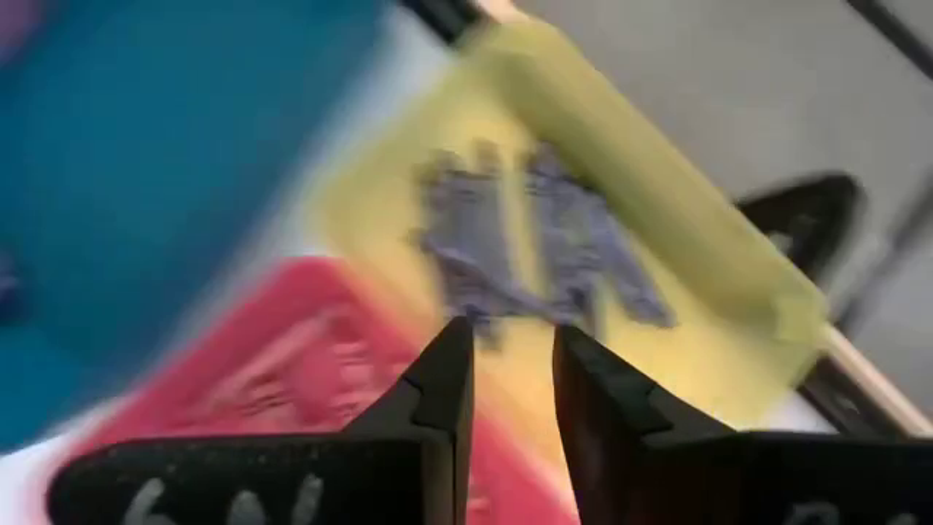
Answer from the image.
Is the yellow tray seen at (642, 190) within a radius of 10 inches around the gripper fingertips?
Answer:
yes
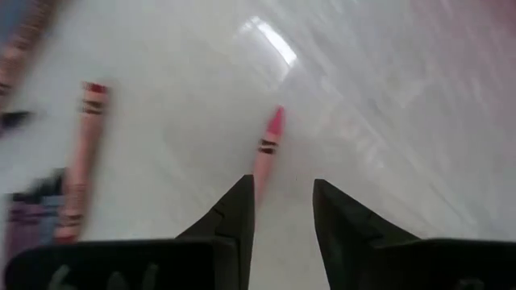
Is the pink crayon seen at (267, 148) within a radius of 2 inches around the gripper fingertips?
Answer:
yes
